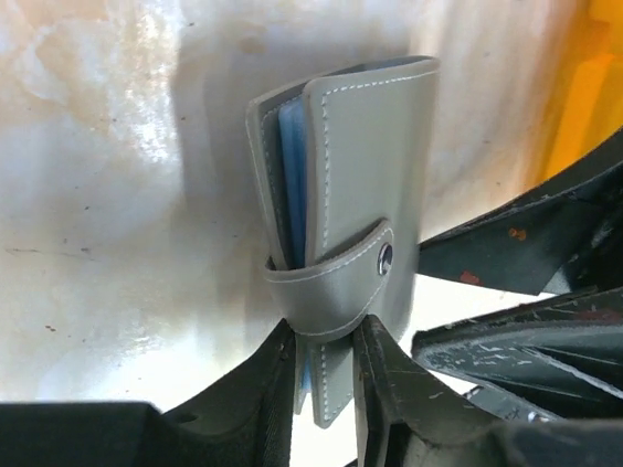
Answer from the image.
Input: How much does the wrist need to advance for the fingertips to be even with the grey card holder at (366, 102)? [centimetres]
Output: 2.5 centimetres.
